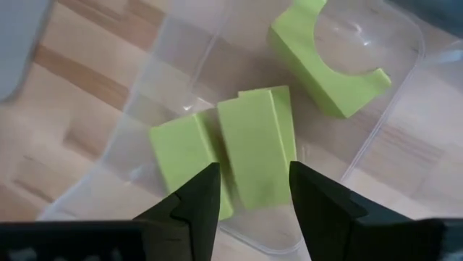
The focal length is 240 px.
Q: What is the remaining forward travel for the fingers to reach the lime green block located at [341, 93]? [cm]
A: 1.8 centimeters more.
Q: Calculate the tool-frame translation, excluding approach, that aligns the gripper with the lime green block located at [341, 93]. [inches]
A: You'd move 1.6 inches right and 1.3 inches up.
